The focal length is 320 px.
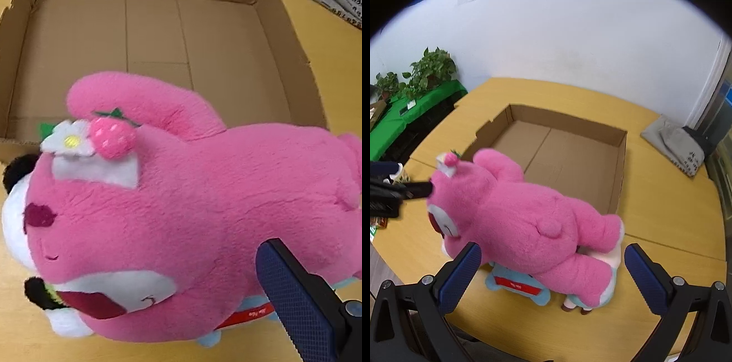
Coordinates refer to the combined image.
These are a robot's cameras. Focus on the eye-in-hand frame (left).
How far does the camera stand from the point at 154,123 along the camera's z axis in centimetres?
25.7

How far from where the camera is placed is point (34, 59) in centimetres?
42.1

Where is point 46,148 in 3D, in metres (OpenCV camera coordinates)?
(-0.074, -0.017, 0.162)

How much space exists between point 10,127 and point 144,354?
0.345m

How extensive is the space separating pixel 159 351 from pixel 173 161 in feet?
0.878

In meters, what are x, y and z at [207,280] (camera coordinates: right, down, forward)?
(0.020, 0.069, 0.214)

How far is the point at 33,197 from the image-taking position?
0.579 feet

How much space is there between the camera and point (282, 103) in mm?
499

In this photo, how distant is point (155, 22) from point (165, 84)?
297 millimetres

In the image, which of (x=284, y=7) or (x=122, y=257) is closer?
(x=122, y=257)

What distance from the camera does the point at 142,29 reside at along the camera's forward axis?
484mm

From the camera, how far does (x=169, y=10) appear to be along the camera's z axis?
51.1 cm

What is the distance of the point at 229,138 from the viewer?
248mm

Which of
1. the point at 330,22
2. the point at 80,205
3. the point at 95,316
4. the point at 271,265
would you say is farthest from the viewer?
the point at 330,22

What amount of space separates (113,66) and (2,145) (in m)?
0.217

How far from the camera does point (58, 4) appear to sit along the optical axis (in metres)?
0.463

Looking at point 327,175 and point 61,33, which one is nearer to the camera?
point 327,175
